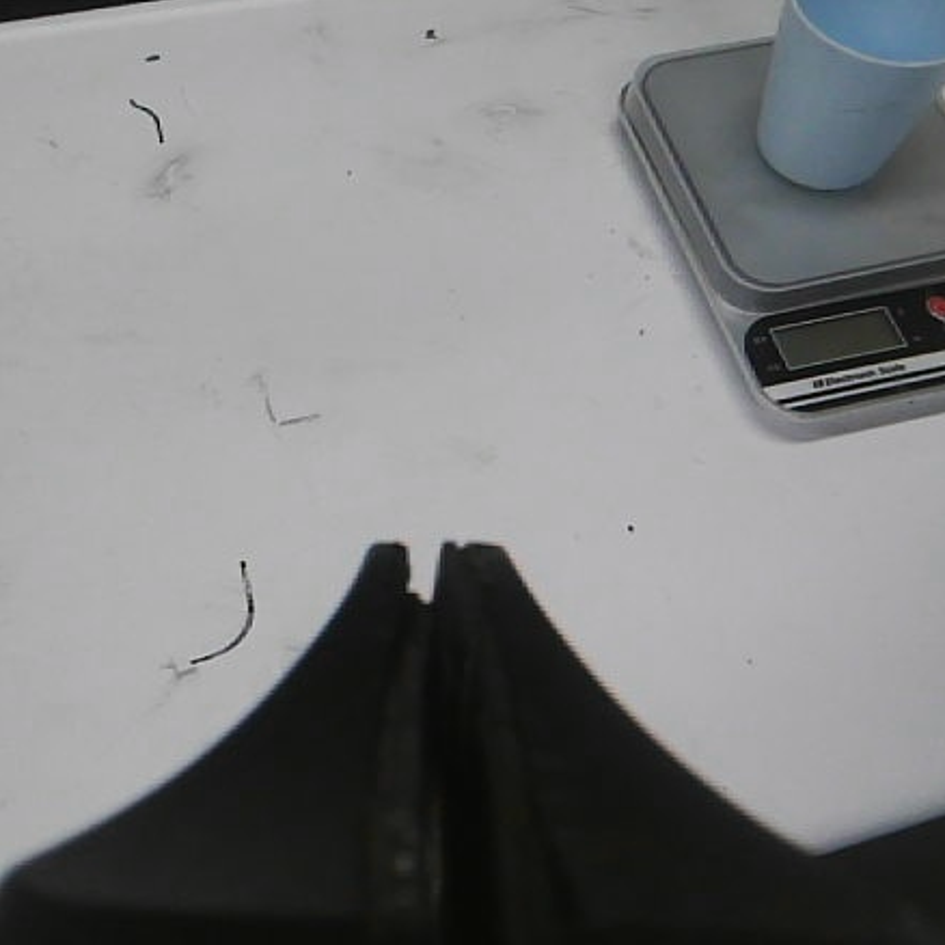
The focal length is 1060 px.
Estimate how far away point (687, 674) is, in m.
0.388
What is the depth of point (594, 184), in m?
0.518
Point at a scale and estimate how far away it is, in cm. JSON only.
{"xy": [874, 303], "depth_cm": 45.6}
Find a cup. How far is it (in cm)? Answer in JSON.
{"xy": [881, 22], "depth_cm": 44.5}
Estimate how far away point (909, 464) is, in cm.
44.0
